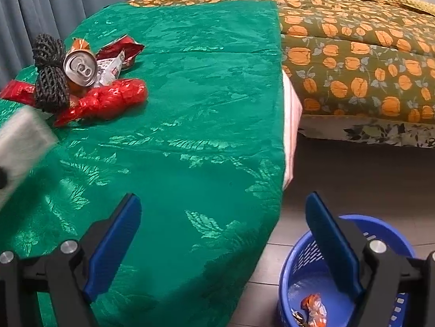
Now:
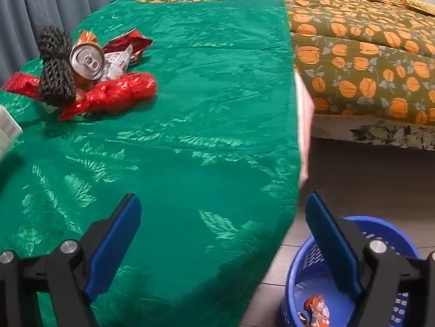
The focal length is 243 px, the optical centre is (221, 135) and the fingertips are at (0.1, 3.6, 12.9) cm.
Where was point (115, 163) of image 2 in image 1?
[108, 167]
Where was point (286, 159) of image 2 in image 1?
[270, 160]
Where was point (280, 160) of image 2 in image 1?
[264, 161]
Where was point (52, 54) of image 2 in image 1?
[46, 62]
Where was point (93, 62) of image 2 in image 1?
[86, 69]
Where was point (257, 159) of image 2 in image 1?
[242, 161]
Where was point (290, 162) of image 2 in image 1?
[274, 163]
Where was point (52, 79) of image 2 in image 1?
[46, 87]
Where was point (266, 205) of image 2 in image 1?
[250, 205]
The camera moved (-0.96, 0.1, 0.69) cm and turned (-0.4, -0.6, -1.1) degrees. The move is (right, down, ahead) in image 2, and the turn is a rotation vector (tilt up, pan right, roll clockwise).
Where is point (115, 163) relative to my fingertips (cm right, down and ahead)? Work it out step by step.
In image 1: (108, 167)
Lens distortion: too large to triangulate
Depth by eye ≈ 20.3 cm
Right of the camera ≈ -9.5 cm
Down from the camera ≈ 2.5 cm
From the fingertips = (right, down, depth) - fingertips = (-9.5, 2.5, 20.3) - (0.1, 3.6, 12.9) = (-9.6, -1.1, 7.4) cm
Between the fingers? no
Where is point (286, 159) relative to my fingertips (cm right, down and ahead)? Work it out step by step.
In image 1: (270, 160)
Lens distortion: small
With the camera's turn undone = (270, 160) rotated by (0.4, 0.6, 1.1) degrees = (272, 159)
Shift in x = 272 - 286 = -14 px
Pixels from centre = 272 - 221 = 51 px
Depth = (focal length · move right - pixels from centre · move ahead) / shift = (243 · (-0.96) - 51 · 0.69) / (-14) = (-233.28 - 35.19) / (-14) = -268.47 / (-14) = 19.2 cm
Right of the camera = (x - centre x) · depth / focal length = (286 - 221) · 19.2 / 243 = 5.1 cm
Down from the camera = (y - centre y) · depth / focal length = (159 - 135) · 19.2 / 243 = 1.9 cm
From the fingertips = (right, down, depth) - fingertips = (5.1, 1.9, 19.2) - (0.1, 3.6, 12.9) = (5.0, -1.7, 6.3) cm
Between the fingers? no
